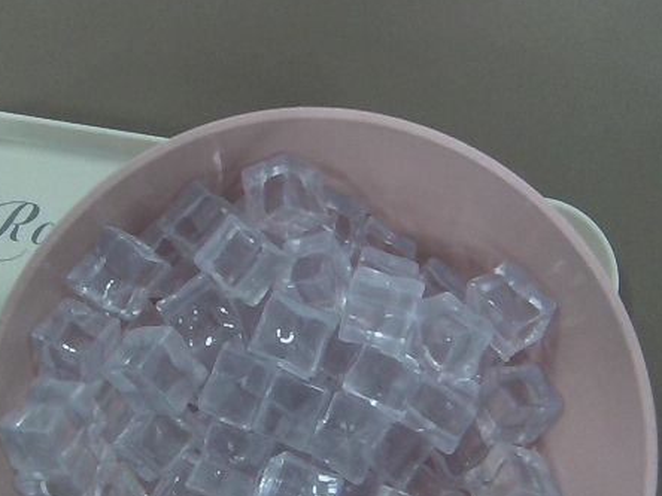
- camera to pixel (x=26, y=204) distance pls
Report lengths in millimetres.
= 297
- camera to pixel (x=35, y=122) distance pls
Report lengths in millimetres.
= 292
- camera to pixel (x=309, y=167) distance pls
Report lengths in millimetres.
= 239
